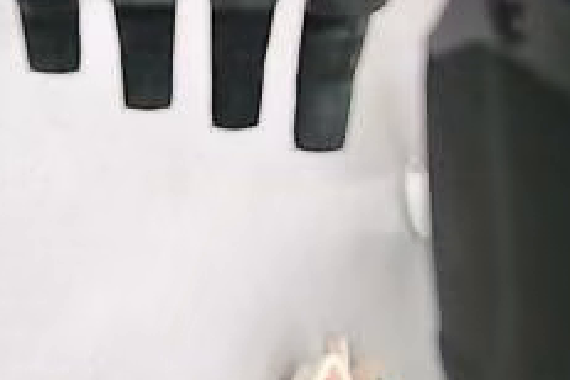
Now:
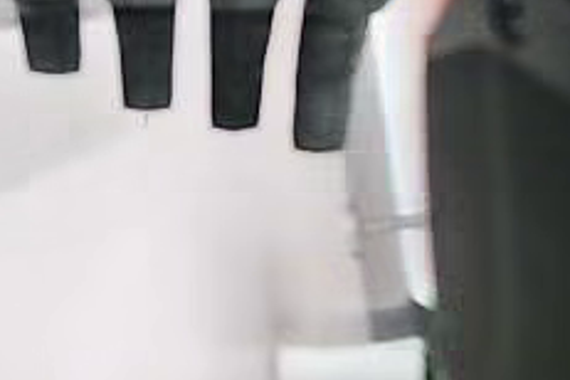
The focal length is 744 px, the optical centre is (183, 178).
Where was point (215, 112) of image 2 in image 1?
on the gripper
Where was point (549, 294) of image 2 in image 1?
on the gripper
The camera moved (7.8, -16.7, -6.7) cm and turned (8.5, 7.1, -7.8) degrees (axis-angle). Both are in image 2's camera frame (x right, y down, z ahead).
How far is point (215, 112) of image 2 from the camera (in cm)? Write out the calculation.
Match in image 1: it moves with the camera, so can't triangulate
Depth by eye ≈ 13.4 cm
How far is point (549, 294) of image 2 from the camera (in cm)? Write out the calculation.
Match in image 1: it moves with the camera, so can't triangulate
Depth by eye ≈ 7.5 cm
